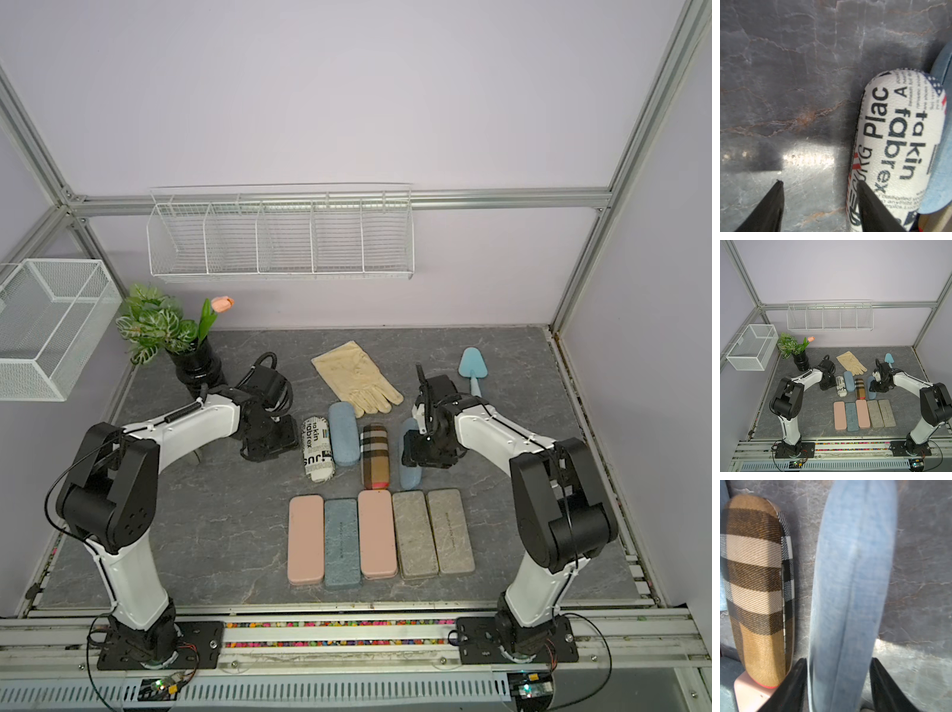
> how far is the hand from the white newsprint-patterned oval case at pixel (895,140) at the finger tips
0.063 m
